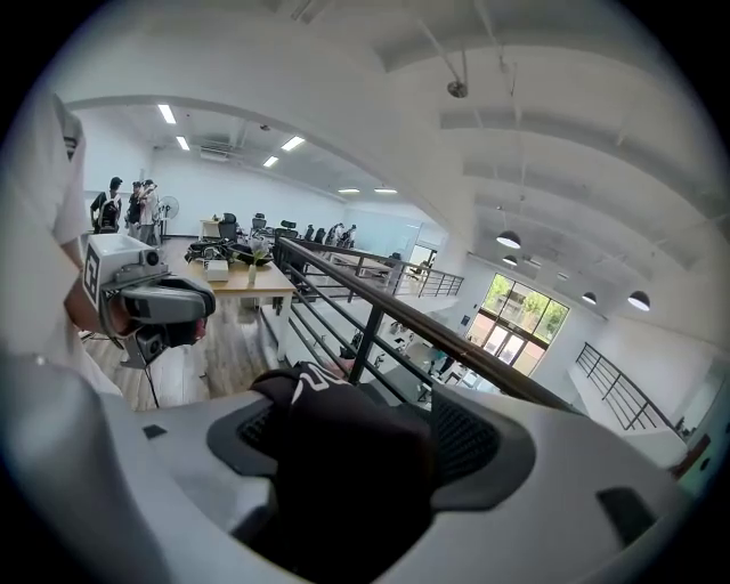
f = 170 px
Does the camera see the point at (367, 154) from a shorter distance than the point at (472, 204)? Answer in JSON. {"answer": true}
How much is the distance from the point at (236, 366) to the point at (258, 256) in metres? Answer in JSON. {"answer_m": 0.99}
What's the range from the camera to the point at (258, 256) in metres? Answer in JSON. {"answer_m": 1.07}
